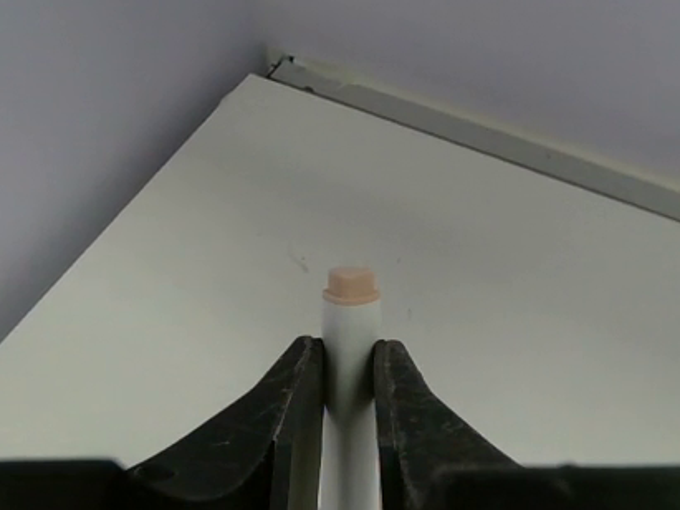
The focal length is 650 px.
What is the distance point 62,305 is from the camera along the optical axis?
39.3cm

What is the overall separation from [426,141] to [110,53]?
20.8 cm

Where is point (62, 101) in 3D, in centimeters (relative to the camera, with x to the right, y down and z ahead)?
(-16.0, -8.8, 38.4)

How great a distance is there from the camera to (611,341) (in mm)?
348

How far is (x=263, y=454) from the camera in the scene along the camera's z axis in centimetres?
8.1

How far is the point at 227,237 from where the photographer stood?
0.413 metres

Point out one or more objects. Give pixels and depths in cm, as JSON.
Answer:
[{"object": "held stick", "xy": [351, 318], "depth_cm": 14.5}]

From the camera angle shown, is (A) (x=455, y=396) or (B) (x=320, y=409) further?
(A) (x=455, y=396)

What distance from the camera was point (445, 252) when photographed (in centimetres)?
39.2

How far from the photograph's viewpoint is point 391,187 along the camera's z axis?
0.426 metres

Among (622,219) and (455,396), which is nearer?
(455,396)

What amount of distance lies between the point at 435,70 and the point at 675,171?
0.179 meters

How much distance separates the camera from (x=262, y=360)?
36.0 cm

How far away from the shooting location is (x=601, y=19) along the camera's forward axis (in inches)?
14.67

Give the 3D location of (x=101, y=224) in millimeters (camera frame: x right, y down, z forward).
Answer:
(-161, -20, 448)

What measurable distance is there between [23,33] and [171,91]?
0.405 ft

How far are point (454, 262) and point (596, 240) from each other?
89mm

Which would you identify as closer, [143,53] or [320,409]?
[320,409]
